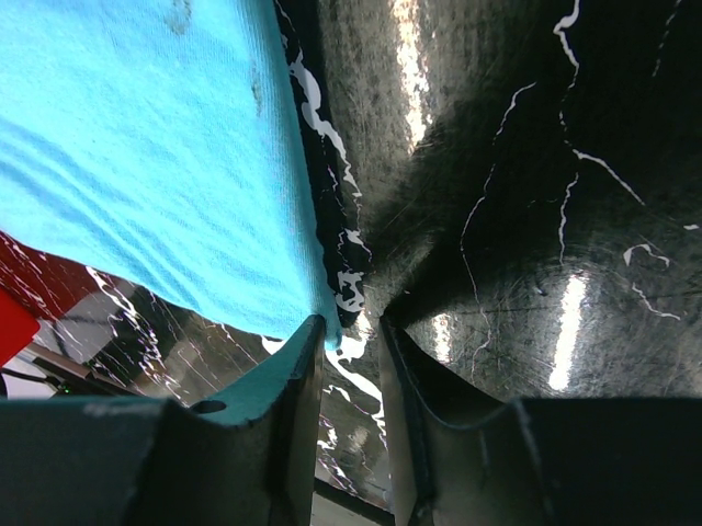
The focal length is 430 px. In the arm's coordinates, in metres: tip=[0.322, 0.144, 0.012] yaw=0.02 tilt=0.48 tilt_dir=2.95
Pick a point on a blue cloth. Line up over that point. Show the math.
Blue cloth: pixel (155, 170)
Spot straight below the gripper: (358, 311)
Gap right in the image: about -0.059 m
Gap up in the image: about 0.050 m
Image right, in the arm's axes = (cos(yaw), sin(yaw)) = (cos(0.02), sin(0.02)) = (1.000, 0.020)
Image up, in the arm's axes = (-sin(yaw), cos(yaw)) = (-0.020, 1.000)
Move = gap right * image right + gap up * image up = -0.059 * (1.000, 0.020) + 0.050 * (-0.020, 1.000) = (-0.060, 0.049) m
New position = tip + move = (0.322, 0.144) + (-0.060, 0.049) = (0.262, 0.193) m
Length of the move = sqrt((-0.060)^2 + 0.049^2) = 0.077 m
Lined up to begin with (within 0.02 m)? 0.077 >= 0.02, so no
